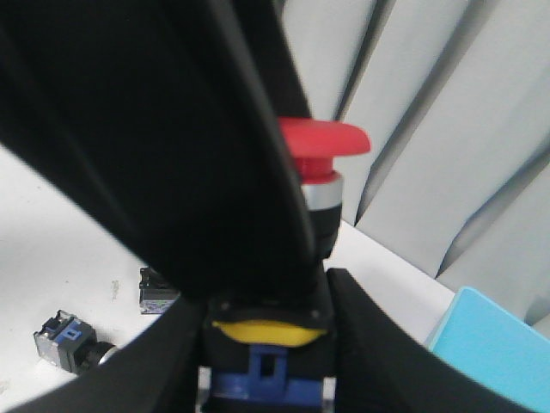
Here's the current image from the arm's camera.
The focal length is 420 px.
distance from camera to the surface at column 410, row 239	0.569 metres
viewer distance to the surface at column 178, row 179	0.063 metres
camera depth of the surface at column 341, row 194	0.108 metres
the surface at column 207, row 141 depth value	0.061 metres
